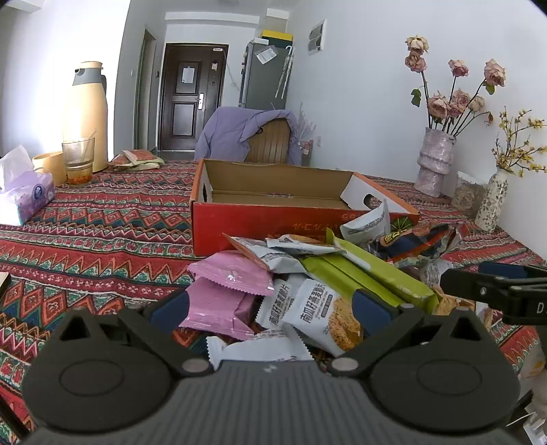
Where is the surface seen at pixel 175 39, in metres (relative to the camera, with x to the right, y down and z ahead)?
(-1.742, -3.447, 3.492)

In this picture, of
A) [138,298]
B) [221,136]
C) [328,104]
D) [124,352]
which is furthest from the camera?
[328,104]

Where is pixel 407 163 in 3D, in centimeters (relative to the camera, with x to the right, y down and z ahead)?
(66.0, -31.4, 108.2)

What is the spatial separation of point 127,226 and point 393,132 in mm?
1291

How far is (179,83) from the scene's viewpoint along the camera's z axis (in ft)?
13.02

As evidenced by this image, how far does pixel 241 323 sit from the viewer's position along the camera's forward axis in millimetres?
185

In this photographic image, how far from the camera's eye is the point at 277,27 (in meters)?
2.93

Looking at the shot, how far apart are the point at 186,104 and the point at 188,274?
4.79m

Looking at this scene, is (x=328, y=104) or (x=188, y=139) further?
(x=188, y=139)

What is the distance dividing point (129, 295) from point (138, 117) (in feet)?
13.32

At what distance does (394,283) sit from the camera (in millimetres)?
227

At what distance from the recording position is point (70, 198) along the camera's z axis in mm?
401

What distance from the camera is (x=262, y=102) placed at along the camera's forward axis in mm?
2946

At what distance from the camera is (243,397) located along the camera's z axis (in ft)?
0.15

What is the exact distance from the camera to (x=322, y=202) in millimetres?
527

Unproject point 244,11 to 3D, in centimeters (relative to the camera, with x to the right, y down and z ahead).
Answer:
(-44.7, -365.0, 313.8)

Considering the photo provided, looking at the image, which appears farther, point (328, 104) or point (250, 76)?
point (250, 76)

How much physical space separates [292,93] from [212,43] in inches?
94.91

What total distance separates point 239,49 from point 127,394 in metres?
5.11

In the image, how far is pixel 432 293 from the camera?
0.20m

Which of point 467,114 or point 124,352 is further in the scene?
point 467,114

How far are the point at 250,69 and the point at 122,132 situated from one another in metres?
1.74

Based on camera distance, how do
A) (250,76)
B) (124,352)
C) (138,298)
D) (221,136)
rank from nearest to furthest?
(124,352)
(138,298)
(221,136)
(250,76)
